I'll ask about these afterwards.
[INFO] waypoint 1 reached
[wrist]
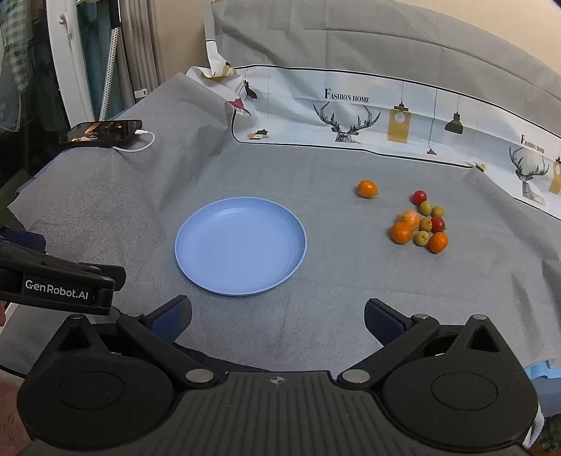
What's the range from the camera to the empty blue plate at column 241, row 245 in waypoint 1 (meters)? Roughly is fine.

0.41 metres

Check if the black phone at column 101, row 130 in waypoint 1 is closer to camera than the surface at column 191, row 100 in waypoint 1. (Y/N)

Y

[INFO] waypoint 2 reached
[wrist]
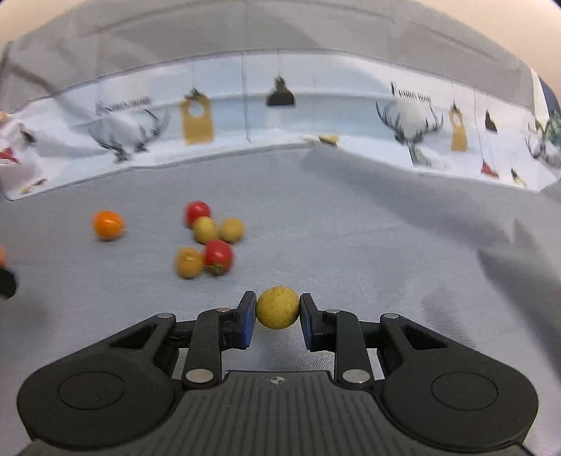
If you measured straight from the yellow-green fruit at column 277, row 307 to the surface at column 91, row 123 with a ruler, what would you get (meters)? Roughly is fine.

0.56 metres

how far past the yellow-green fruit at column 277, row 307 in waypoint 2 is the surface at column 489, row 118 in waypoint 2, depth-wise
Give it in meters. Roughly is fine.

0.42 metres

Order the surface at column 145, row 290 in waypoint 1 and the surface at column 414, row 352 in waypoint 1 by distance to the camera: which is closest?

the surface at column 414, row 352 in waypoint 1

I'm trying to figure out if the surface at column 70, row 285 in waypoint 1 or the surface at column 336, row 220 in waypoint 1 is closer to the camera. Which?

the surface at column 70, row 285 in waypoint 1

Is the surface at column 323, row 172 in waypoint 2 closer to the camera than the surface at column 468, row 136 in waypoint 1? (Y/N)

Y

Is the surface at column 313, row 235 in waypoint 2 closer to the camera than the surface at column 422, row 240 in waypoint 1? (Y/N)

Y

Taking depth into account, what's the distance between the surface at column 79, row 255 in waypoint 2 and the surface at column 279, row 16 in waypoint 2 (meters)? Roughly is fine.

0.53 metres

